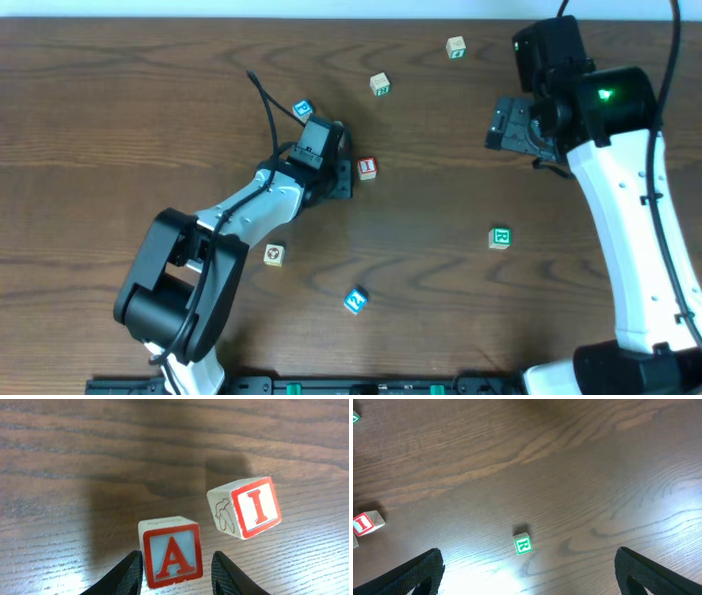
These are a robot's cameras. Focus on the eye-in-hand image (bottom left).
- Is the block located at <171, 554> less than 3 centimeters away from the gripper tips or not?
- Yes.
